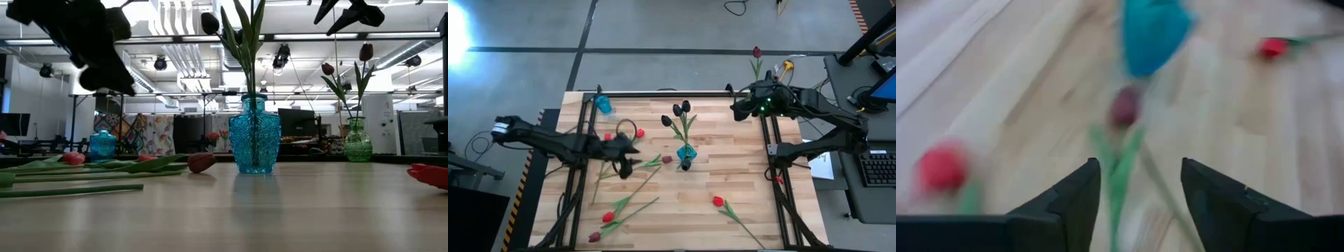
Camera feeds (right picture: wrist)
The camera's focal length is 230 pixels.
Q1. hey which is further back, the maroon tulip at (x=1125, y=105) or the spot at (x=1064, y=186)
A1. The maroon tulip at (x=1125, y=105)

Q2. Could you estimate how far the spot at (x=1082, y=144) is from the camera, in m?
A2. 0.253 meters

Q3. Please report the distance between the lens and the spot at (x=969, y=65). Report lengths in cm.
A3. 27.0 centimeters

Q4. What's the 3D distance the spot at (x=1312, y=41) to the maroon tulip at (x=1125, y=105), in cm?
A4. 42.8 centimeters

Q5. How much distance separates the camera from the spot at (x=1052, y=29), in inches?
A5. 12.6 inches

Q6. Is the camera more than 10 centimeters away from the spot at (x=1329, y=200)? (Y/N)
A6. Y

